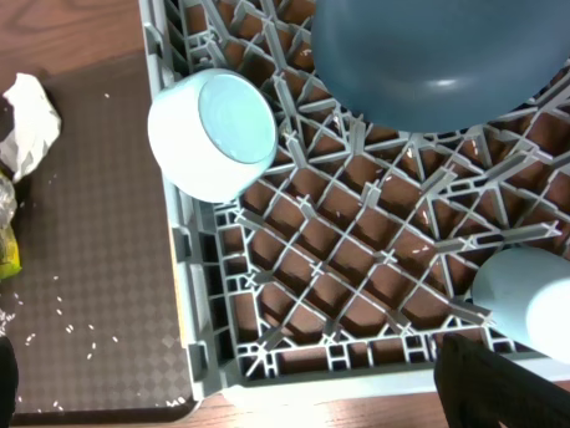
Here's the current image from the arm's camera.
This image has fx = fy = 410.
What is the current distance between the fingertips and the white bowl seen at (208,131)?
24.8cm.
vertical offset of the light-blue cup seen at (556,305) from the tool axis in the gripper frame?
Down by 8.0cm.
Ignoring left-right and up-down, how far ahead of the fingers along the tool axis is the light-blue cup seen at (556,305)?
13.4cm.
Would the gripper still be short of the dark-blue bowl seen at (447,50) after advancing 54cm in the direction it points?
No.
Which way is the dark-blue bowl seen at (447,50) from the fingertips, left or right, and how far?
Right by 15.1cm.
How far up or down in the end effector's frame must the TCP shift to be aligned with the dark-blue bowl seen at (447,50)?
Up by 6.4cm.
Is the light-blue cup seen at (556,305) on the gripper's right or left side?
Right.
